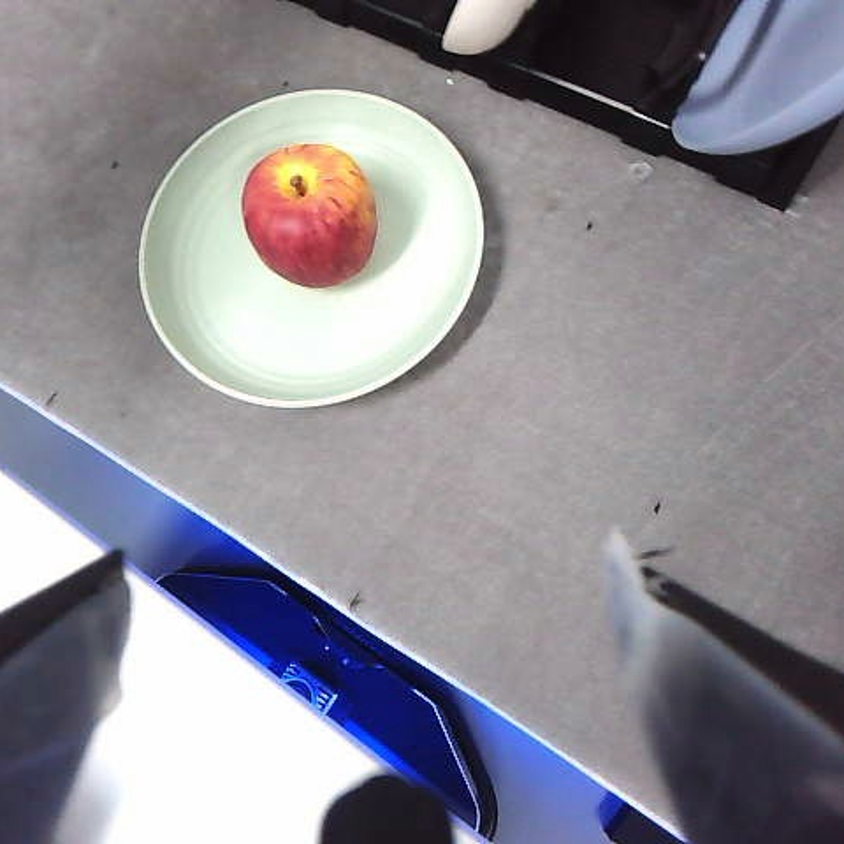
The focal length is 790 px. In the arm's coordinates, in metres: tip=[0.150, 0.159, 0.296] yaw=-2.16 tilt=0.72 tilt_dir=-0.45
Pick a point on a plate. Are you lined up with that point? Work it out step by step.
Plate: at (238, 327)
Spot straight below the gripper: (435, 658)
Error right in the picture ≈ -0.113 m
Error up in the picture ≈ 0.183 m
Picture right, in the arm's axes = (cos(yaw), sin(yaw)) = (cos(-2.16), sin(-2.16)) = (-0.556, -0.831)
Picture up, in the arm's axes = (-sin(yaw), cos(yaw)) = (0.831, -0.556)
Move = error right × picture right + error up × picture up = -0.113 × (-0.556, -0.831) + 0.183 × (0.831, -0.556) = (0.215, -0.008) m
Target = tip + move = (0.150, 0.159) + (0.215, -0.008) = (0.365, 0.151) m
Distance to move = √(0.215² + (-0.008)²) = 0.215 m
Lined up (within 0.02 m)? 0.215 ≥ 0.02, so no
